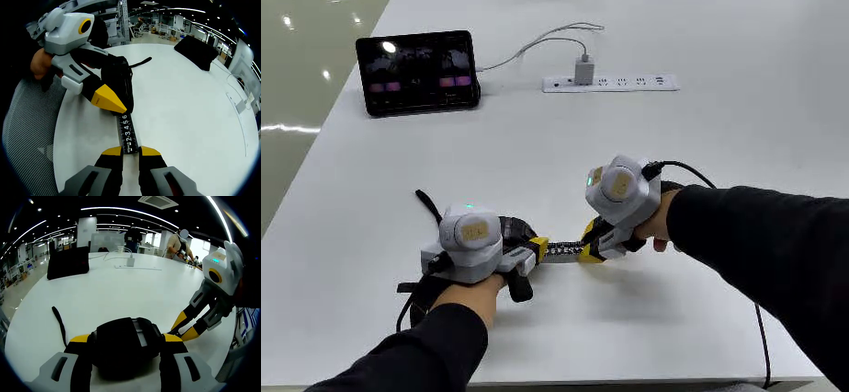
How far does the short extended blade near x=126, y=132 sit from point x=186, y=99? 14.9 cm
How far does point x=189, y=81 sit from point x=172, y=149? 18.9 cm
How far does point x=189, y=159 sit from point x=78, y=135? 20.7 cm
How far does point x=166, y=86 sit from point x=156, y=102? 5.7 cm
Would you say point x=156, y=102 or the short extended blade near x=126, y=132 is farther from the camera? Point x=156, y=102
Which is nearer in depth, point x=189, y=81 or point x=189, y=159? Point x=189, y=159
